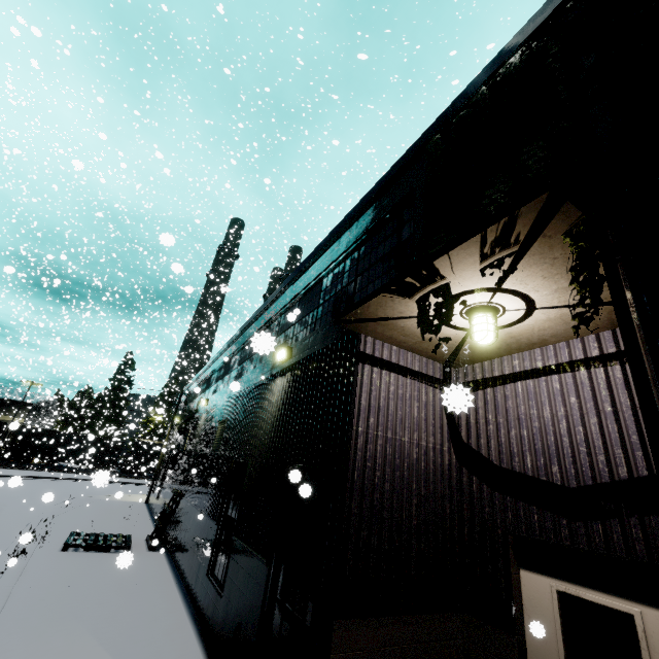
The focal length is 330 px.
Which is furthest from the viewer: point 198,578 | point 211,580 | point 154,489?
point 154,489

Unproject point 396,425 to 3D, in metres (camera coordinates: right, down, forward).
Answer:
(0.98, 1.39, 4.77)

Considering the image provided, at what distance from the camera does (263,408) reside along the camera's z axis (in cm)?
784

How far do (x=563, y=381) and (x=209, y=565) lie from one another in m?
8.32

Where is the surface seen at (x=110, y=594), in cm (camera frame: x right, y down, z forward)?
(-510, 618, 768)

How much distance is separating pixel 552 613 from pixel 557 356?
2.94 metres

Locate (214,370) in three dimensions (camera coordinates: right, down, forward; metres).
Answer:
(-5.65, 2.00, 16.20)

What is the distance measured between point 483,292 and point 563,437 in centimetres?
211

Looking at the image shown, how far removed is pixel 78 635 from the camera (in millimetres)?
5832

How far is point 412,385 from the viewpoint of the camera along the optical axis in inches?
203

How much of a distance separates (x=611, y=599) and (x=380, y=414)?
294 cm

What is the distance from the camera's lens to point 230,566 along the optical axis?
257 inches

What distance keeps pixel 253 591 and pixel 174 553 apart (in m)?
7.67

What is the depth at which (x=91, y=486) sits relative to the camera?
3055 centimetres

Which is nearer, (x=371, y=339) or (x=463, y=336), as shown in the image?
(x=463, y=336)

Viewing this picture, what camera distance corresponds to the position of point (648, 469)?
3273 millimetres

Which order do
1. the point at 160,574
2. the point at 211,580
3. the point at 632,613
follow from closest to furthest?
the point at 632,613
the point at 211,580
the point at 160,574

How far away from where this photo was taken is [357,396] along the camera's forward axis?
457cm

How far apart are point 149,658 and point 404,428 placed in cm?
577

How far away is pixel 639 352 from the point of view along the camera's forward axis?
2010 mm

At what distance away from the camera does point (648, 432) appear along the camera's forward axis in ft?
6.12

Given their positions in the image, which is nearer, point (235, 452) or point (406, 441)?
point (406, 441)

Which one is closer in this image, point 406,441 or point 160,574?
point 406,441
